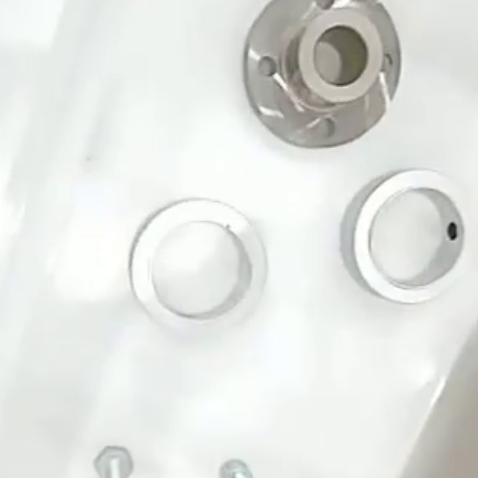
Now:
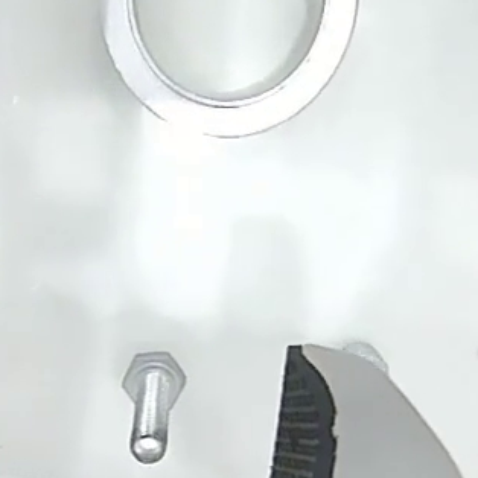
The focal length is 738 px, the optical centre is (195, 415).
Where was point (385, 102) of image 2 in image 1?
[271, 332]
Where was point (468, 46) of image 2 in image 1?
[318, 312]
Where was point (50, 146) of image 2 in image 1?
[83, 321]
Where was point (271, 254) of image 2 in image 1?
[195, 402]
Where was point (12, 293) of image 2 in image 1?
[39, 398]
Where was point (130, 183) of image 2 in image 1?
[123, 349]
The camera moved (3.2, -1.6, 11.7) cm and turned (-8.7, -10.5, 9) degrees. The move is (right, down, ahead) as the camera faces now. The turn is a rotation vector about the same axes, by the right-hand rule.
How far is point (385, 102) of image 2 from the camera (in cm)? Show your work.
Match in image 1: (271, 332)
Lens distortion: too large to triangulate
Depth by eye ≈ 15.8 cm
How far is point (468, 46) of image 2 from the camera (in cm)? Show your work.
Match in image 1: (318, 312)
Lens distortion: too large to triangulate
Depth by eye ≈ 15.4 cm
